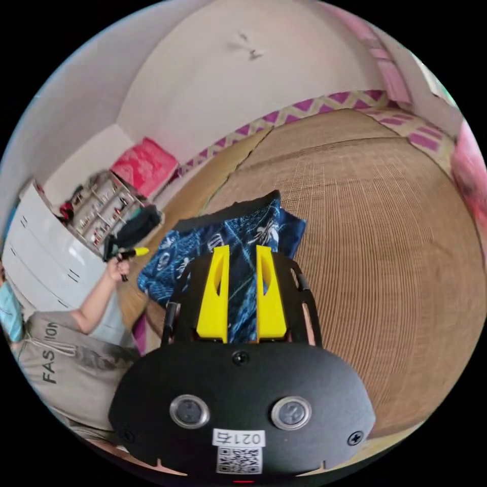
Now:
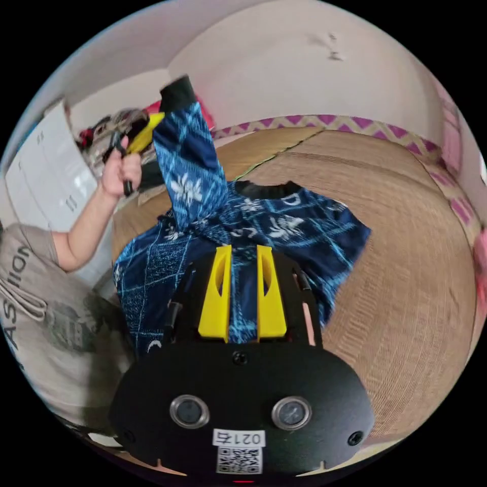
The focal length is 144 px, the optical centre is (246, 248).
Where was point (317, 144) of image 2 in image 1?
[264, 149]
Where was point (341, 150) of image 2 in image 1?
[286, 145]
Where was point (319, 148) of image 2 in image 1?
[265, 153]
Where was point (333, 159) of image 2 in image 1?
[277, 159]
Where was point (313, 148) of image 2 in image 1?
[260, 155]
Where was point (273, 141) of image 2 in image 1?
[227, 161]
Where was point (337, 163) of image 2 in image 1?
[280, 162]
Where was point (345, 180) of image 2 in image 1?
[287, 177]
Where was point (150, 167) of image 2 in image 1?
[130, 225]
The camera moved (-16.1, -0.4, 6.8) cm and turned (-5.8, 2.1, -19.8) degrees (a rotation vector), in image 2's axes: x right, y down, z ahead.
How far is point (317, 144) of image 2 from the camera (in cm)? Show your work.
In image 1: (264, 149)
Lens distortion: too large to triangulate
Depth by eye: about 87.5 cm
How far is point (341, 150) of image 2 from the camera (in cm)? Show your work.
In image 1: (286, 145)
Lens distortion: too large to triangulate
Depth by eye: about 73.7 cm
